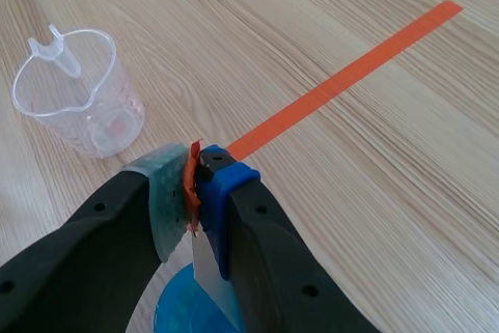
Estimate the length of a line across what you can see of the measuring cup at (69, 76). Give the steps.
True size: about 11.5 cm
Opposite edges: (30, 50), (141, 125)
Size in pixels = sqrt((141 - 30)^2 + (125 - 50)^2) = 134 px
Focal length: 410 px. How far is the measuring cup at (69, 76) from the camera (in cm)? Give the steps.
Distance = focal length * true size / size in pixels = 410 * 11.5 / 134 = 35.2 cm
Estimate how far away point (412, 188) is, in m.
0.300
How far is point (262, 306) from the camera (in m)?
0.072
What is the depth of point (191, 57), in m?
0.426
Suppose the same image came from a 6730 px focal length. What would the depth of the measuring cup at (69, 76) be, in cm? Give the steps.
Distance = focal length * true size / size in pixels = 6730 * 11.5 / 134 = 577.6 cm
